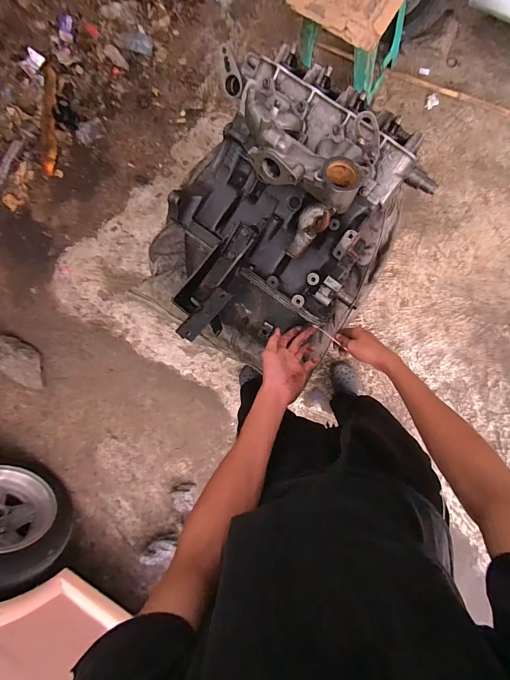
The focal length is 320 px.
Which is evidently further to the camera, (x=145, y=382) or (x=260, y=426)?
(x=145, y=382)

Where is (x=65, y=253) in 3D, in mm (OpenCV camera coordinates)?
(-771, -362, 1397)

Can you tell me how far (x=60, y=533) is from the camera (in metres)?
1.27

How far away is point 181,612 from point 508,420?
1.37m

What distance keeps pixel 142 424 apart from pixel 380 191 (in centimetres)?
128.1

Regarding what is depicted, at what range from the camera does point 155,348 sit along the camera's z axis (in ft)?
4.54

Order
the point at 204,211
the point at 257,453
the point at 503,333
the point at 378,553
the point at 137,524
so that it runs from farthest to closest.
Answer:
the point at 137,524 → the point at 503,333 → the point at 204,211 → the point at 257,453 → the point at 378,553

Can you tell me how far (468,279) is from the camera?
1.19 meters

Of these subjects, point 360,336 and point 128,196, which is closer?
point 360,336

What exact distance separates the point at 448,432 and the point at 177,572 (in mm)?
361

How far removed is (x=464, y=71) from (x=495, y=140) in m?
0.30

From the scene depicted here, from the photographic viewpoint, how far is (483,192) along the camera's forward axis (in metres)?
1.17

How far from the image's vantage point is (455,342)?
118.4 cm

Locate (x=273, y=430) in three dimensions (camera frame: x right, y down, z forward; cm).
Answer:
(3.1, 13.7, 50.1)

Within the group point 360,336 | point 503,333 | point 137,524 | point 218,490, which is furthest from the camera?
point 137,524

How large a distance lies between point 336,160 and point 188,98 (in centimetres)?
120.7

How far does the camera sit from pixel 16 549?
1.22m

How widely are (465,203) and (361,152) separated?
998 mm

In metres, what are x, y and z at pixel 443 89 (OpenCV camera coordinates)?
(0.735, -0.974, 1.147)

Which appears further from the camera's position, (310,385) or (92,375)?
(92,375)

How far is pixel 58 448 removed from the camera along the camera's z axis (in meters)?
1.47

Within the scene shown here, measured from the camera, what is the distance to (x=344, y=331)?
0.62 m

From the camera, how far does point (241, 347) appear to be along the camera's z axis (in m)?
0.77
